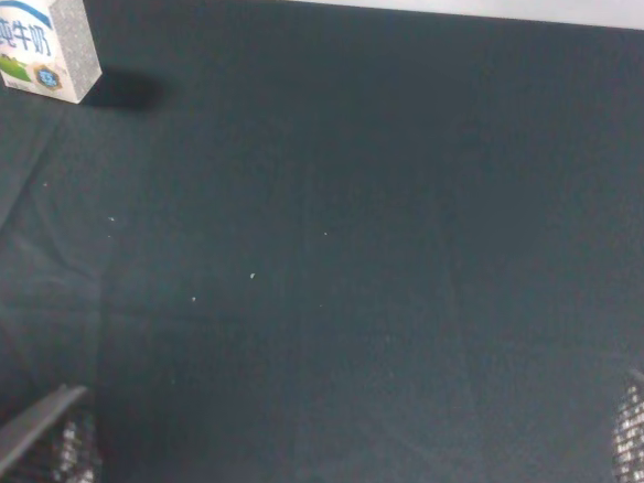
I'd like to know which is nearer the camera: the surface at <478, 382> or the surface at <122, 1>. the surface at <478, 382>
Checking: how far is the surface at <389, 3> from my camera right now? approx. 62.4 cm
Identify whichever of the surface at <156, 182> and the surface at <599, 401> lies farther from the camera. the surface at <156, 182>
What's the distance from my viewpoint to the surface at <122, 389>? approx. 37.7 cm
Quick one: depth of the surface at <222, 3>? approx. 62.9 cm
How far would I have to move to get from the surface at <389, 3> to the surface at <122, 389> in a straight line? approx. 43.0 cm
